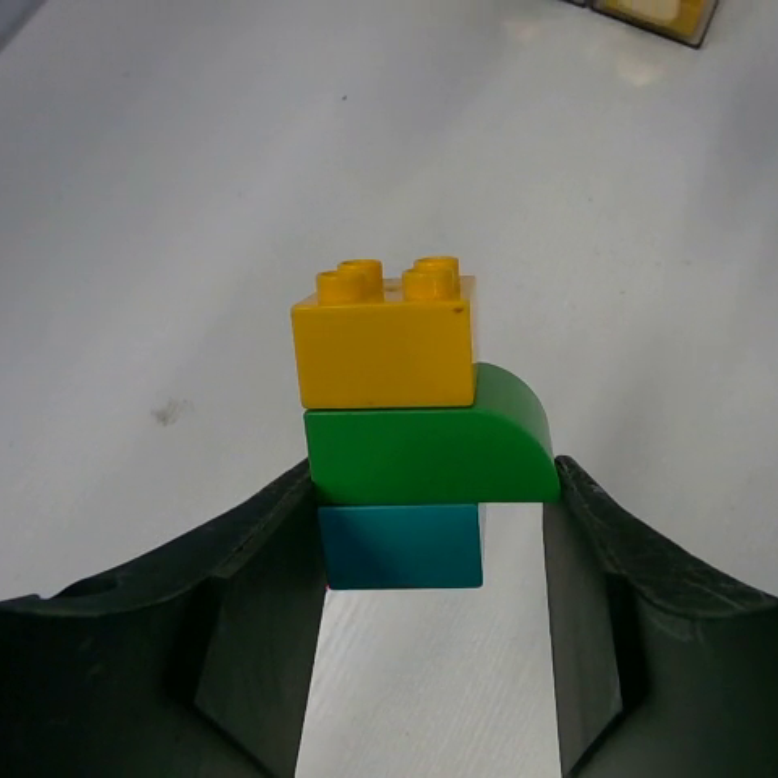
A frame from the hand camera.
1. What would the teal brick at <378, 547> measure tip to tip? A rough figure will do. Use a full sentence.
End to end, the teal brick at <378, 547> spans about 3 cm.
2. For this image, determine the depth of the teal brick at <378, 547>. A rough figure will do. Use a full sentence.
From the viewpoint of this photo, the teal brick at <378, 547> is 12 cm away.
